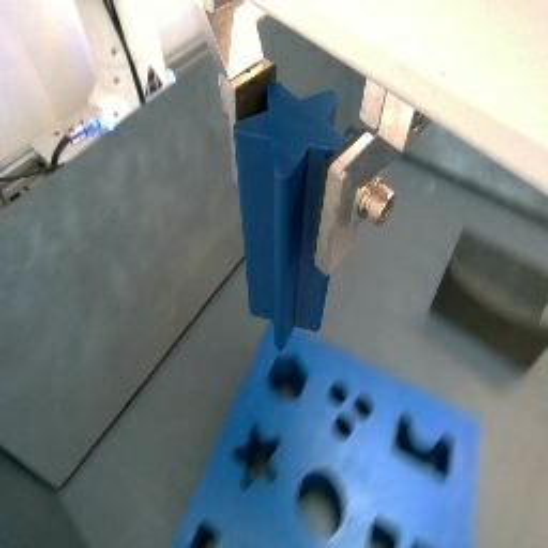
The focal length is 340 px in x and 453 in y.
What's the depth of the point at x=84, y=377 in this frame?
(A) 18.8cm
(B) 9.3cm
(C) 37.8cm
C
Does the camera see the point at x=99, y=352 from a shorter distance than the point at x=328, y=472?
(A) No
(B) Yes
A
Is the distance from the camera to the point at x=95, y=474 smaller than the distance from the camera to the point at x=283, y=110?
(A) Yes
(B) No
B
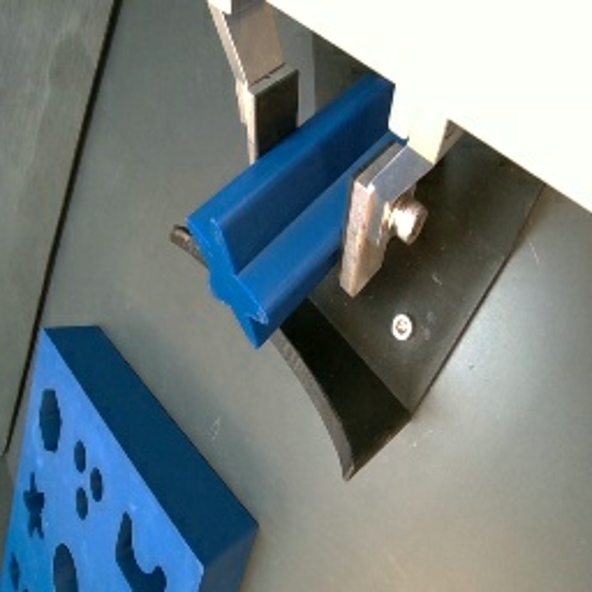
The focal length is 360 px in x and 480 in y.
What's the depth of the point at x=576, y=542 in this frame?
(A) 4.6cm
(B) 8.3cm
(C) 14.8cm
C
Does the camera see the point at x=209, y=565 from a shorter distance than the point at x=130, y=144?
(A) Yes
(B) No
A
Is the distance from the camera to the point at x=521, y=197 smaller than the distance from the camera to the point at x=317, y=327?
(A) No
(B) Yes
B
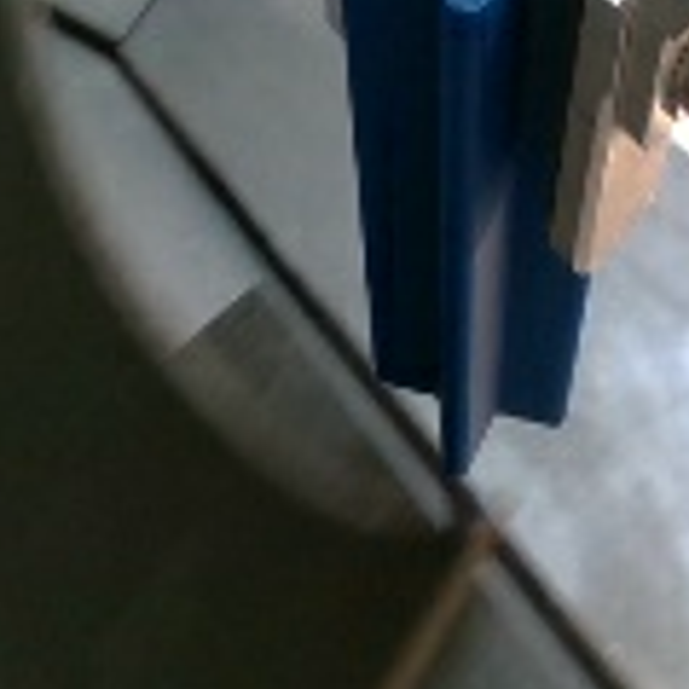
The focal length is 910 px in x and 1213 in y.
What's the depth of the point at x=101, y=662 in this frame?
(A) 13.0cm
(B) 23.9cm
A
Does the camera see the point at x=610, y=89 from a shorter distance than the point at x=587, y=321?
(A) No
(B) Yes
B
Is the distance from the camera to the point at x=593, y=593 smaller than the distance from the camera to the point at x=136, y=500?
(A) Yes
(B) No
B
